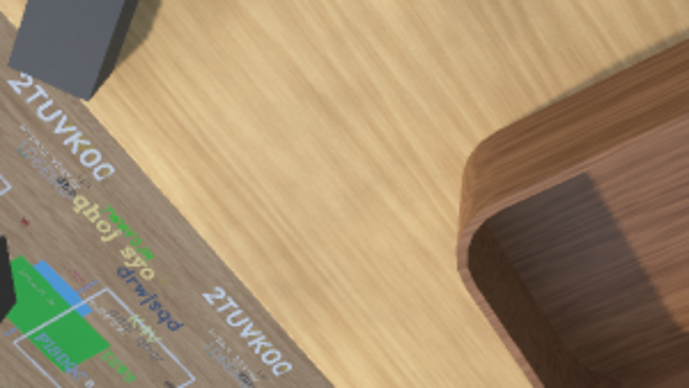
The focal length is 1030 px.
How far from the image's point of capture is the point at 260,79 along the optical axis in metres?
0.298

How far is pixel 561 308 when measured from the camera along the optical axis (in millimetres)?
321

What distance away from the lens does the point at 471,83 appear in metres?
0.289

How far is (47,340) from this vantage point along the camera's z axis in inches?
62.92

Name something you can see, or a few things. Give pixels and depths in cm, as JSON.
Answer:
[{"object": "tray", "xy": [648, 221], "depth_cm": 30.1}]

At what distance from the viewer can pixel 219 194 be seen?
320 mm

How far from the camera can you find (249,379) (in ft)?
5.201

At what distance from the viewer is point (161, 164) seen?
31.8 centimetres

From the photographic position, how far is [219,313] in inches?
60.10
